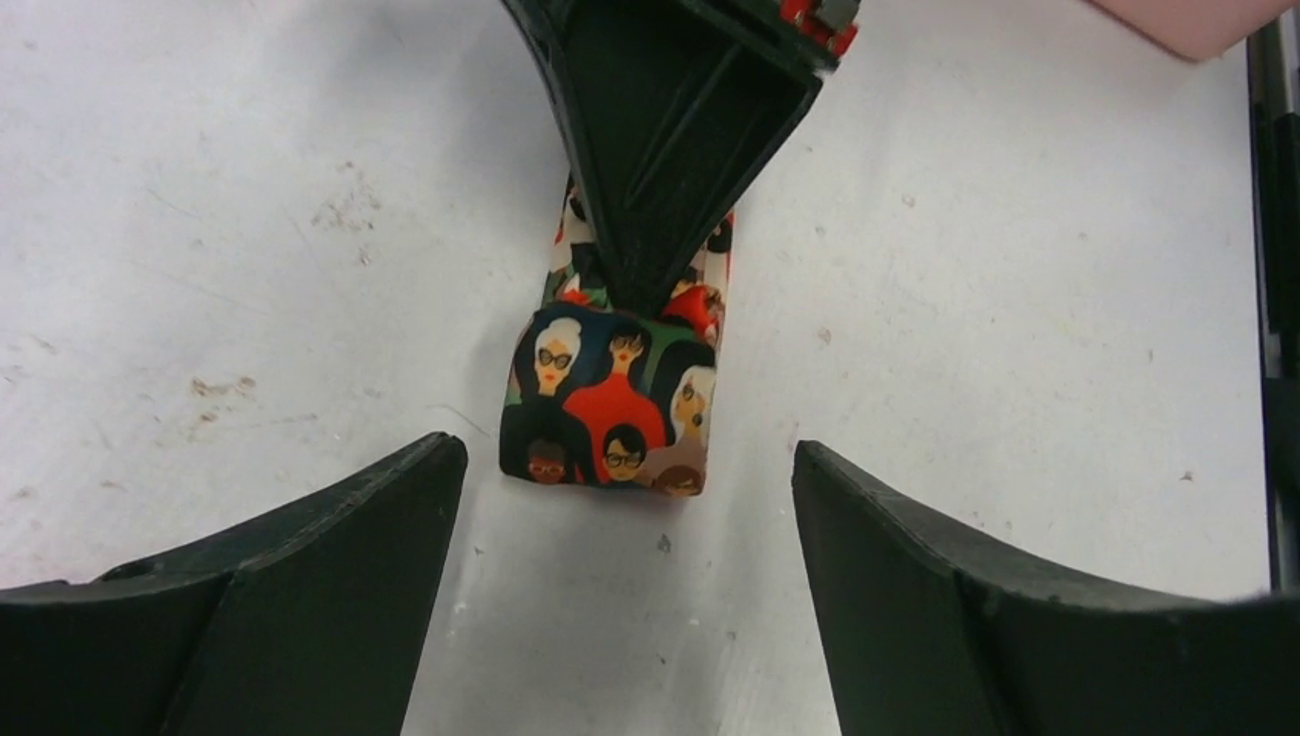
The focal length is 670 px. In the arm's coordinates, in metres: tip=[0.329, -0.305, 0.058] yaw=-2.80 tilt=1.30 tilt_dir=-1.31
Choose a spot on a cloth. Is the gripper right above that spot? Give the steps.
Cloth: at (607, 410)
Going straight down, the gripper lands at: (614, 463)
Error right in the picture: about -0.003 m
Error up in the picture: about 0.012 m
Picture right, in the arm's axes = (cos(yaw), sin(yaw)) = (cos(-2.80), sin(-2.80)) = (-0.942, -0.335)
Picture up, in the arm's axes = (-sin(yaw), cos(yaw)) = (0.335, -0.942)
Move = error right * picture right + error up * picture up = -0.003 * (-0.942, -0.335) + 0.012 * (0.335, -0.942) = (0.007, -0.010) m
New position = tip + move = (0.329, -0.305) + (0.007, -0.010) = (0.336, -0.315) m
Distance to move = sqrt(0.007^2 + (-0.010)^2) = 0.012 m
Lined up (within 0.02 m)? 0.012 < 0.02, so yes
